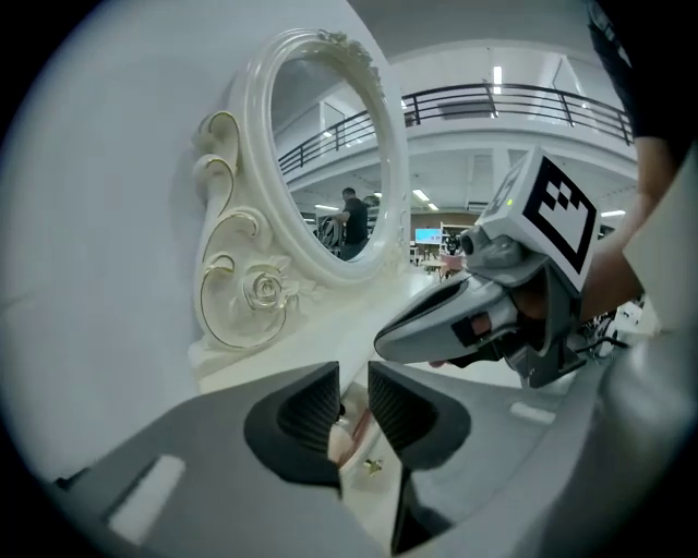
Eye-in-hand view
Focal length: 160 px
Question: Guess how far point (399, 339) is from the lens.
Answer: Relative to the camera, point (399, 339) sits at a depth of 0.112 meters.

Question: Depth-wise, point (351, 326) or point (295, 278): which comes first?
Answer: Looking at point (351, 326) and point (295, 278), what sits nearer the lens is point (295, 278).

Question: Camera-to-point (398, 350) range?
Answer: The z-distance from the camera to point (398, 350) is 0.115 meters.

Question: point (389, 223) vs point (398, 318), which is further away
Answer: As for point (389, 223) and point (398, 318), the farther away is point (389, 223).

Question: How far does point (359, 293) lie from the point of view of this shot?
Answer: Point (359, 293) appears at a camera distance of 0.421 meters.

